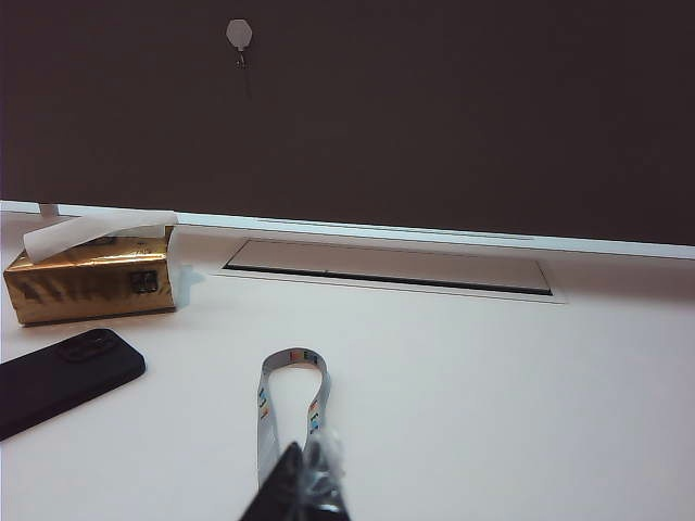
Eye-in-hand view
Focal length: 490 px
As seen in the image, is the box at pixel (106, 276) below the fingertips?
no
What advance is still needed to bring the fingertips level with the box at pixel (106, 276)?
30.4 centimetres
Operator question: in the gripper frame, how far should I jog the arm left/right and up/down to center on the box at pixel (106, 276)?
21.9 centimetres left, 16.4 centimetres down
